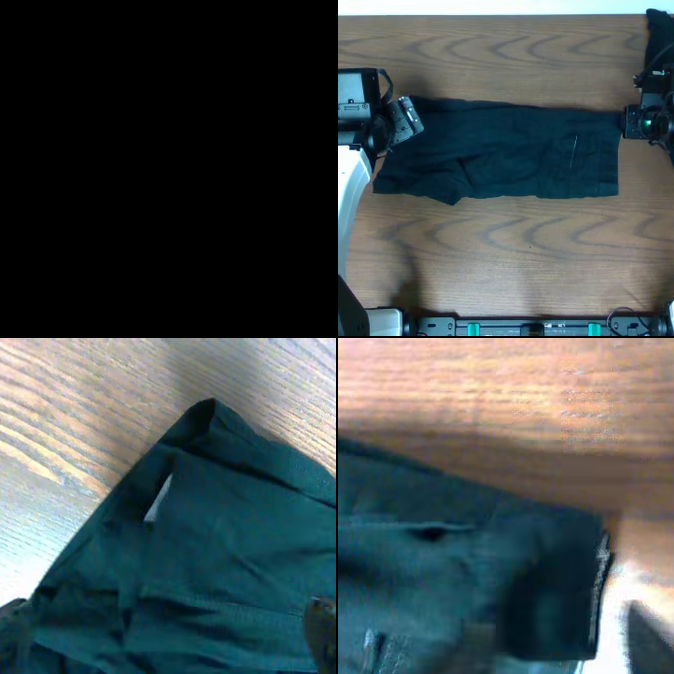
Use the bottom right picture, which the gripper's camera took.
Based on this photo, what's the distance between the point at (x=613, y=371) and the hem located at (x=356, y=529)?
0.151m
camera distance: the hem located at (x=356, y=529) less than the point at (x=340, y=380)? Yes or no?
Yes
Which of the point at (x=435, y=395) and the point at (x=547, y=354) is at the greater distance from the camera?
The point at (x=435, y=395)
If you measured straight from the point at (x=547, y=354) to the point at (x=556, y=383) with a ruler, what would you get?
0.016m
camera to the point at (x=556, y=383) distance pls
0.167m
depth from camera for the point at (x=498, y=462)
0.178m
